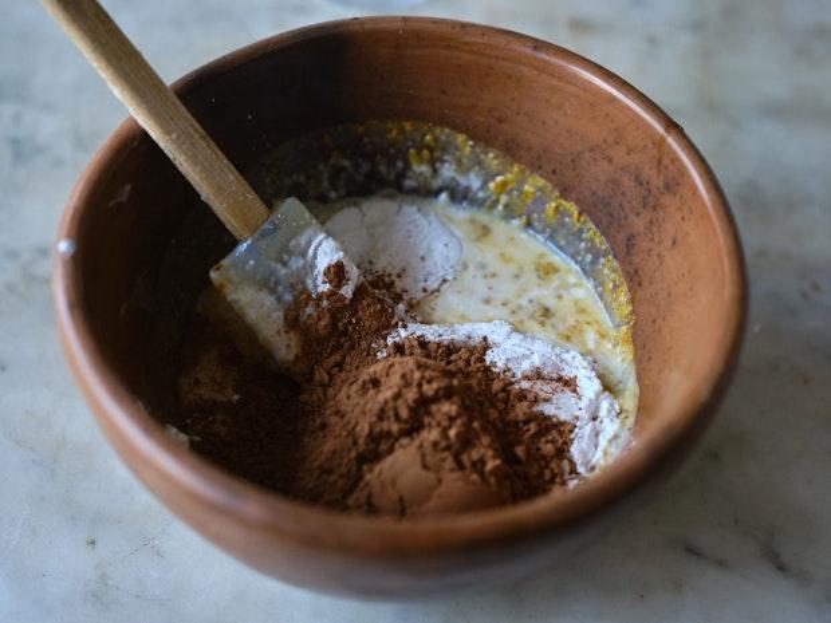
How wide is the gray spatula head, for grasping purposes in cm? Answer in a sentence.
The gray spatula head measures 4.7 centimeters across.

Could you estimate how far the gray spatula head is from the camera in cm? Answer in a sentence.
The gray spatula head lies at roughly 52.6 centimeters from the camera.

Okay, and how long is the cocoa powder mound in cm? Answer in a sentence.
A ruler laid along the cocoa powder mound would read about 13.1 centimeters.

